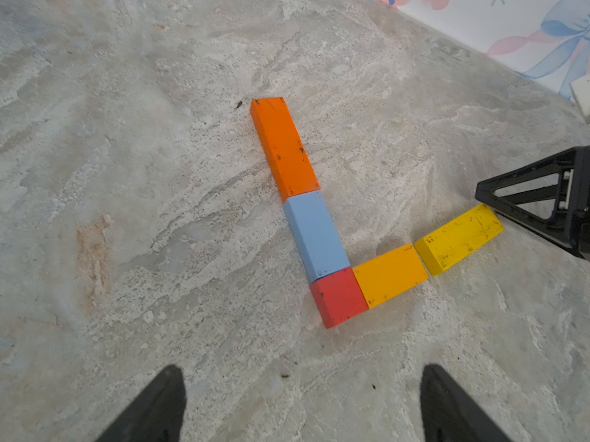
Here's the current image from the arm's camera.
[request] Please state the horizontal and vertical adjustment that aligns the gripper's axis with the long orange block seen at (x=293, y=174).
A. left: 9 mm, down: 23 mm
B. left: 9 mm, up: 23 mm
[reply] A
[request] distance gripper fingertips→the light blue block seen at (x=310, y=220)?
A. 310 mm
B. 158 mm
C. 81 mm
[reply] B
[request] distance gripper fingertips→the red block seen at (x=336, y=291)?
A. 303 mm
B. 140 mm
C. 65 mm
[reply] B
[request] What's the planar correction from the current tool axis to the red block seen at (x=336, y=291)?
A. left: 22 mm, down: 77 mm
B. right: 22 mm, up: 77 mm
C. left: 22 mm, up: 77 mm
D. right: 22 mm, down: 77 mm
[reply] D
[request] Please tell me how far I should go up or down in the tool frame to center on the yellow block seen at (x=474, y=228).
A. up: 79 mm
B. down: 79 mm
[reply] B
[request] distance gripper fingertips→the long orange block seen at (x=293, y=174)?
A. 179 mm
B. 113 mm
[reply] A
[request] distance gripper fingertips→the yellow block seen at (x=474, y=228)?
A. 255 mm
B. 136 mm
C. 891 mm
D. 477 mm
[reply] A
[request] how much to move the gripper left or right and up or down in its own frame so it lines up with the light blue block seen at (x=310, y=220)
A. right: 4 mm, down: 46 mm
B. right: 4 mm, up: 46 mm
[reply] A
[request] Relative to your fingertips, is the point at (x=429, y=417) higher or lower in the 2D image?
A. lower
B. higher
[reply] A
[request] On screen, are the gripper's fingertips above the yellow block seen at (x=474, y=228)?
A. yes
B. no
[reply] B
